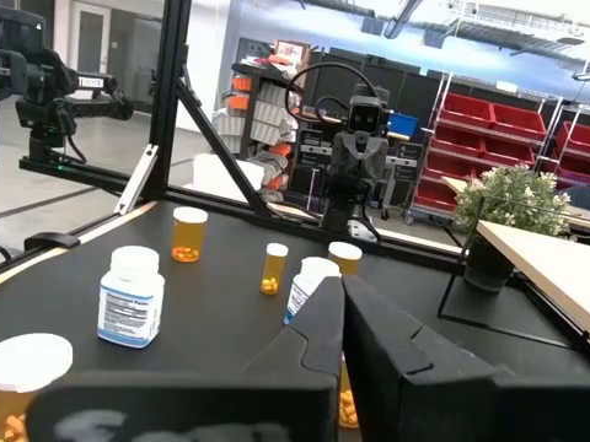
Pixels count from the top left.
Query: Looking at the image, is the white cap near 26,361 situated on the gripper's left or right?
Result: Left.
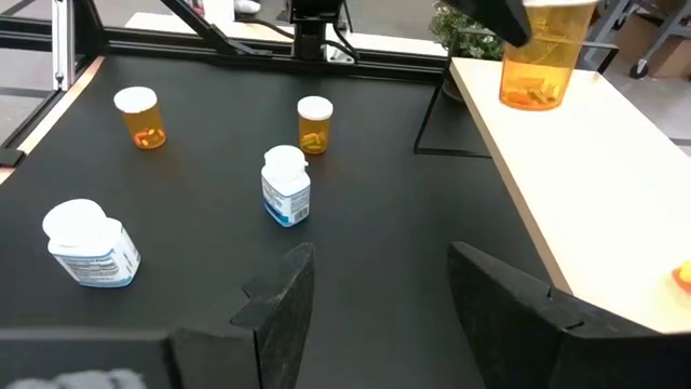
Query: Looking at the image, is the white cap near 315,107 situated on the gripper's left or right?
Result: Left.
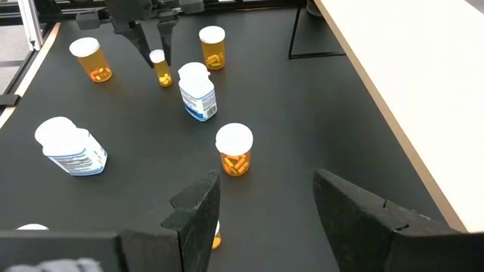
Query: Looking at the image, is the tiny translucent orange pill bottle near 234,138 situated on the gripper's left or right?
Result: Left.
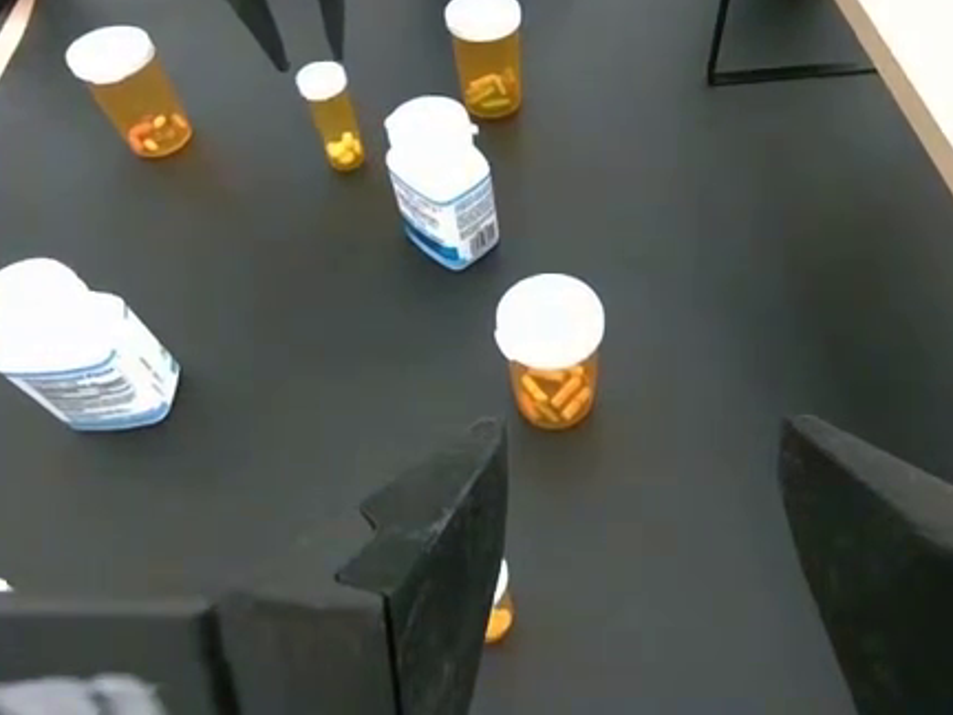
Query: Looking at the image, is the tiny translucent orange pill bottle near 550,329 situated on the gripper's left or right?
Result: Left.
